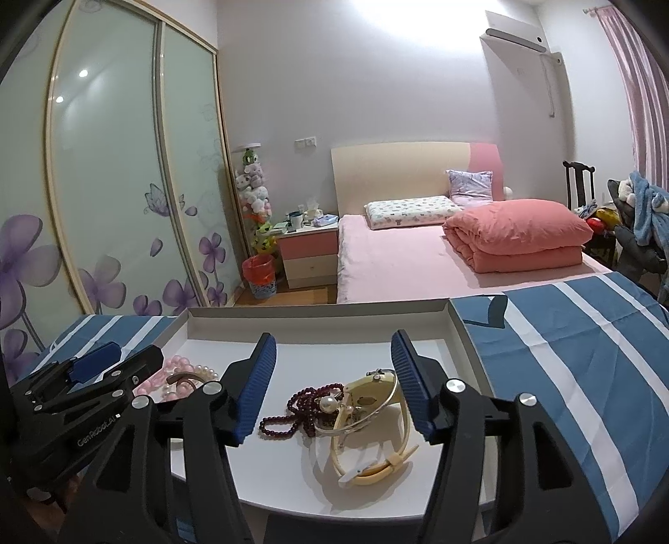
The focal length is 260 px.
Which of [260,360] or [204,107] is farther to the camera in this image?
[204,107]

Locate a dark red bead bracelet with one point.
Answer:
[309, 406]

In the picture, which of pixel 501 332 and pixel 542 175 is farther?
pixel 542 175

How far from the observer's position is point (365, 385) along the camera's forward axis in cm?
16.5

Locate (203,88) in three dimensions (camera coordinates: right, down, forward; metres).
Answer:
(-1.046, -1.469, 1.477)

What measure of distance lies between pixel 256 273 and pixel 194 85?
157.5cm

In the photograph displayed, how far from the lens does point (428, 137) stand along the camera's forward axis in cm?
183.8

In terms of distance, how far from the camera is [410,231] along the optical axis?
1.539 meters

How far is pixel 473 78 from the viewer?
156.1 centimetres

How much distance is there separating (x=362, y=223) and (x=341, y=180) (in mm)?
433

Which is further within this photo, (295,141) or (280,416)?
(295,141)

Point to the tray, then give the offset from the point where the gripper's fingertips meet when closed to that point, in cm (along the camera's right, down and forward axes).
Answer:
(317,314), offset (-1.9, 1.0, 15.2)

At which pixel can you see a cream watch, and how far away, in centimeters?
[371,393], 16.5 centimeters

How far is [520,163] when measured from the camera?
71.30 inches

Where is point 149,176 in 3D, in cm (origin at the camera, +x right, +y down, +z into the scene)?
(-100.6, -51.8, 106.7)

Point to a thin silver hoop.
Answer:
[363, 421]

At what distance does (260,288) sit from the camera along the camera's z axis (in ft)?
6.279

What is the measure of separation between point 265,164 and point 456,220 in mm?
1583

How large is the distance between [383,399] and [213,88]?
8.083ft

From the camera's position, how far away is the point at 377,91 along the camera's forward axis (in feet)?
5.645

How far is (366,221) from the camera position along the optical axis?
6.008 ft
